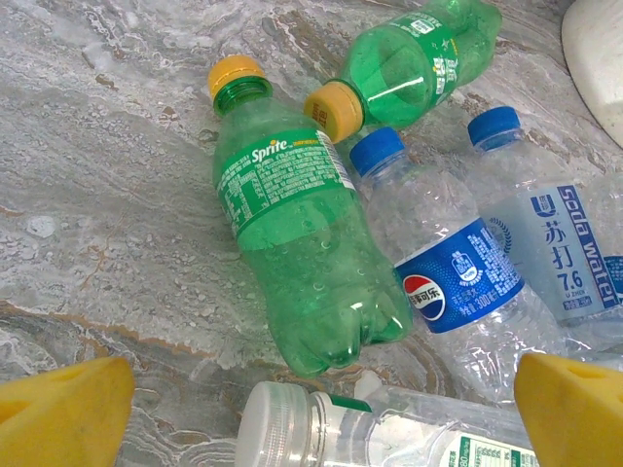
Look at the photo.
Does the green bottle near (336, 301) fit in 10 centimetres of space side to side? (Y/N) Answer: Y
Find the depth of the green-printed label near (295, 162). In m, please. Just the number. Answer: 0.160
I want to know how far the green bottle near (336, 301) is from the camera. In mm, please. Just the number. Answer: 147
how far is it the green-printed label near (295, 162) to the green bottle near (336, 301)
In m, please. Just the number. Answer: 0.059
